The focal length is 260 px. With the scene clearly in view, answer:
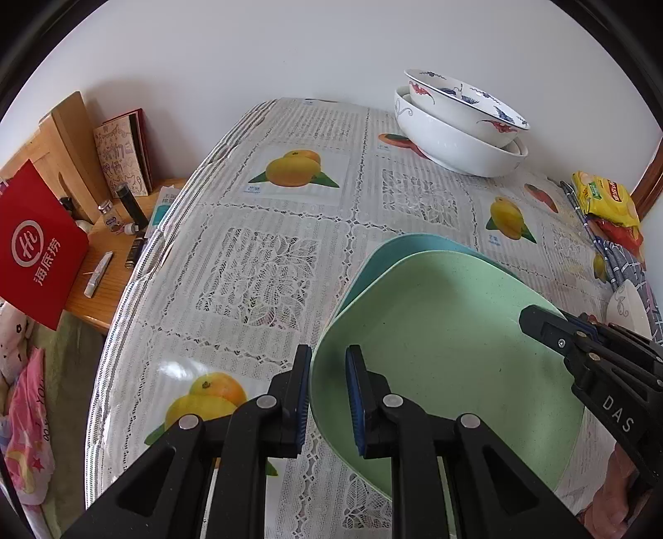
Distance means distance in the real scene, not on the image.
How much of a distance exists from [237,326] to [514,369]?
0.188 meters

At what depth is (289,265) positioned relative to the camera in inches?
7.29

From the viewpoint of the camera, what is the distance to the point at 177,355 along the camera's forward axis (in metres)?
0.146

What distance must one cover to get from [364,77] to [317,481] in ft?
1.640

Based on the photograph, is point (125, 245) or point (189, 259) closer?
point (189, 259)

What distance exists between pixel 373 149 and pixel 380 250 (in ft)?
0.590

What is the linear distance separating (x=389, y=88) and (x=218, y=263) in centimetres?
38.6

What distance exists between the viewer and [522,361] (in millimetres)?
128

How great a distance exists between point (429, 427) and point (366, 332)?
0.241ft

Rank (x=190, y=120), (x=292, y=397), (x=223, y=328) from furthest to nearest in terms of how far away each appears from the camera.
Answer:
(x=190, y=120) → (x=223, y=328) → (x=292, y=397)

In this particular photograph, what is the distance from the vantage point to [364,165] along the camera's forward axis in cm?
25.3

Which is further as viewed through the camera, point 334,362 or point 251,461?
point 334,362

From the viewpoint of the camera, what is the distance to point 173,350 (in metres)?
0.147

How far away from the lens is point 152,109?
1.121ft

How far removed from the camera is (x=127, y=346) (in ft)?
0.468

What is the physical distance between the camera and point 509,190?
272 mm

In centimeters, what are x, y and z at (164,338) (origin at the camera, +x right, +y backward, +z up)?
(-11.4, -15.0, -3.5)

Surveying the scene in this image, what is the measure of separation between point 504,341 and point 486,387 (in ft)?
0.109

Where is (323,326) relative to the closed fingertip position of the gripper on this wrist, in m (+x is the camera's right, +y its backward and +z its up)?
(-0.002, -0.035, 0.010)

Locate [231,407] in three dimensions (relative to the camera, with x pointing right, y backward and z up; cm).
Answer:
(-5.8, -13.5, -7.2)

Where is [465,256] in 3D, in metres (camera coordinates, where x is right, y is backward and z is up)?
(0.085, -0.139, 0.020)

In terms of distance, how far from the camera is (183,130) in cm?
39.9

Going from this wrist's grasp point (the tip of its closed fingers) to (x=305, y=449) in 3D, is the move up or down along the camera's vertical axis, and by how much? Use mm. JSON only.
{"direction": "down", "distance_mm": 59}

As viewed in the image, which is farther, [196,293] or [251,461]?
[196,293]

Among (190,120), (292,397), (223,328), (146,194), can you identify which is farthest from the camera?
(146,194)

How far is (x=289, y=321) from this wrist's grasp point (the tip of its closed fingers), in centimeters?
4.4

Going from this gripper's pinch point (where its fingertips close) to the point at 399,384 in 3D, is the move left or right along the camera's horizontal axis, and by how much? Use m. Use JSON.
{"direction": "right", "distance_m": 0.040}
